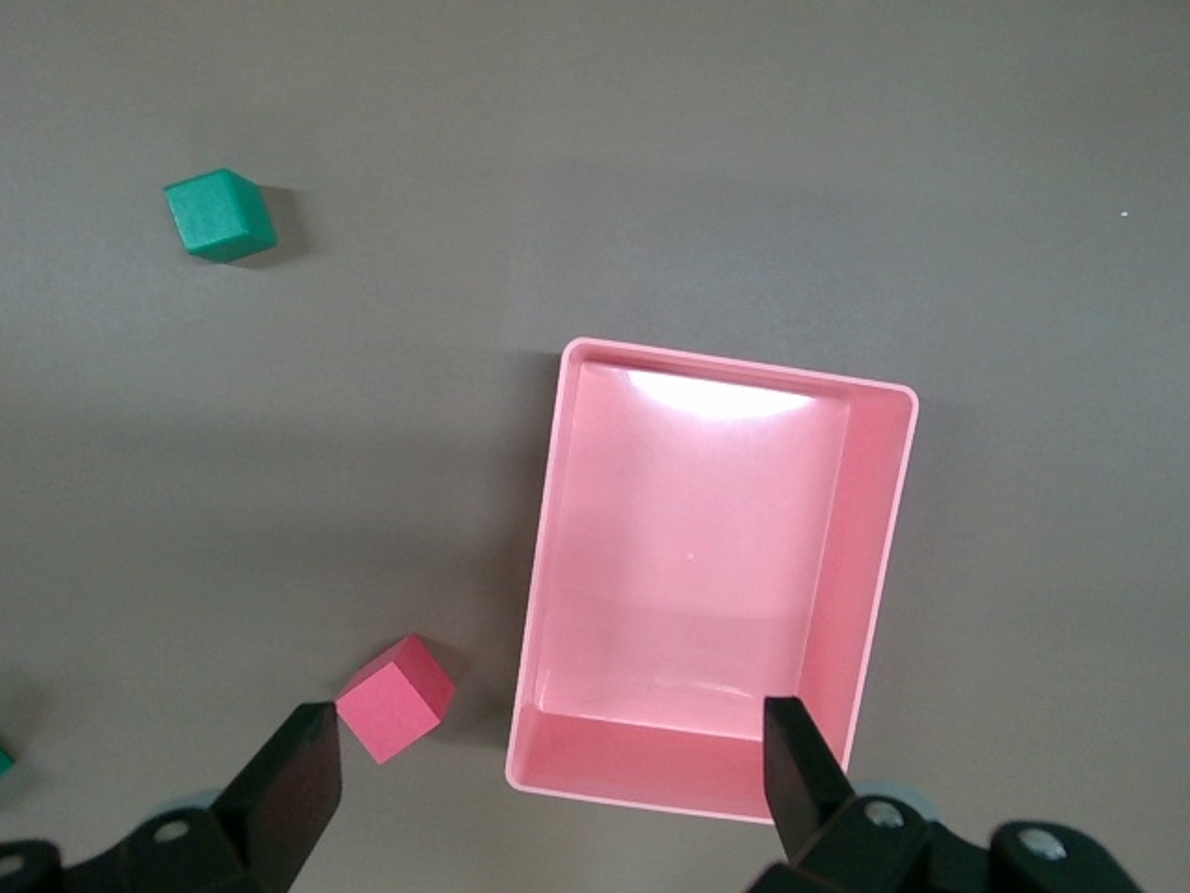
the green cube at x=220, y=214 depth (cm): 51.1
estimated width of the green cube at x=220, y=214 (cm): 6.4
